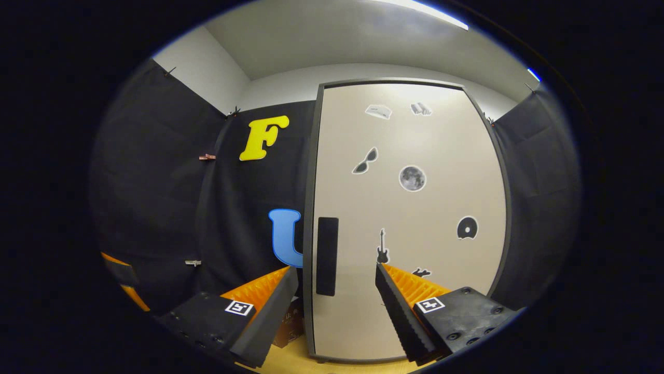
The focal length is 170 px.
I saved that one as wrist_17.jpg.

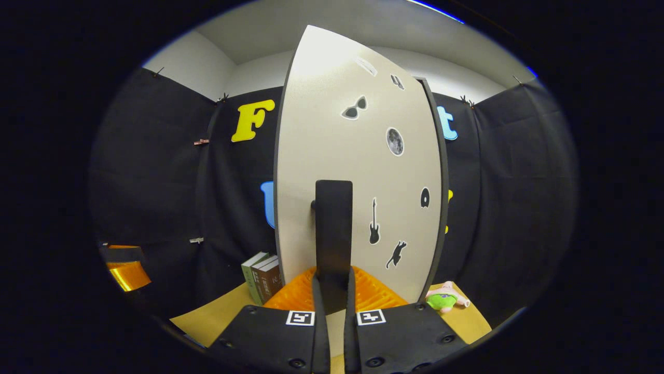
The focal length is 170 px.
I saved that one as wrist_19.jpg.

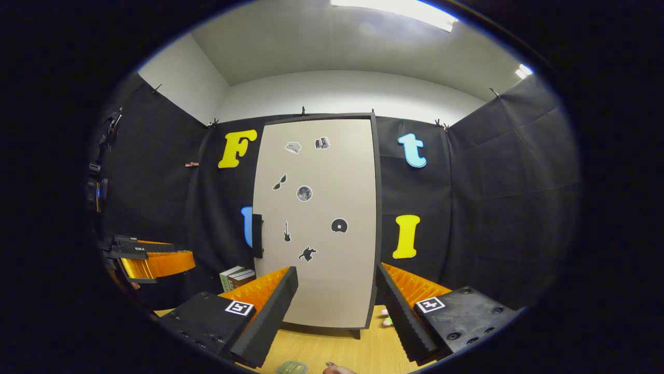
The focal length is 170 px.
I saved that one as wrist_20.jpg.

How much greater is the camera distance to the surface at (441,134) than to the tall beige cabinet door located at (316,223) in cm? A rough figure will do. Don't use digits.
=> Sixty centimetres
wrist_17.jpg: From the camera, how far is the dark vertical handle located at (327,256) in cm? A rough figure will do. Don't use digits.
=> Twenty-seven centimetres
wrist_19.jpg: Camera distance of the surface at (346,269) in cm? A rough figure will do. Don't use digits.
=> Thirteen centimetres
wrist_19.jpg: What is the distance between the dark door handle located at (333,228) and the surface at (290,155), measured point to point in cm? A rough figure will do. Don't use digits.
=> Nine centimetres
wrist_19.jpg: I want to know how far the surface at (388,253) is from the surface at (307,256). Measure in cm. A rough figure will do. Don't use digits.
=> Fourteen centimetres
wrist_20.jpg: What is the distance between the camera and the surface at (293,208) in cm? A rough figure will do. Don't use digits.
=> Forty-seven centimetres
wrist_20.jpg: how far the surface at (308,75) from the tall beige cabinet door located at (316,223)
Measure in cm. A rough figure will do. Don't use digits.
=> One hundred ninety centimetres
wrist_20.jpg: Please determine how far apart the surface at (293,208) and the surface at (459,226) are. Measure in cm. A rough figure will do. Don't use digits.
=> One hundred five centimetres
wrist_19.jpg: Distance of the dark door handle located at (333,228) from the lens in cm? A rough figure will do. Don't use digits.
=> Thirteen centimetres
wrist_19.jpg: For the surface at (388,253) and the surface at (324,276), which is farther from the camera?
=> The surface at (388,253)
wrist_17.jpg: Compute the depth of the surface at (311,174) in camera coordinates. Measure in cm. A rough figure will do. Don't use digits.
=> Thirty-one centimetres
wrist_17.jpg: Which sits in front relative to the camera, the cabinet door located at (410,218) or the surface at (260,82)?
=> The cabinet door located at (410,218)
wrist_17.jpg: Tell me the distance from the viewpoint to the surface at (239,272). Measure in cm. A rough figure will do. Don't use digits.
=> Seventy-three centimetres
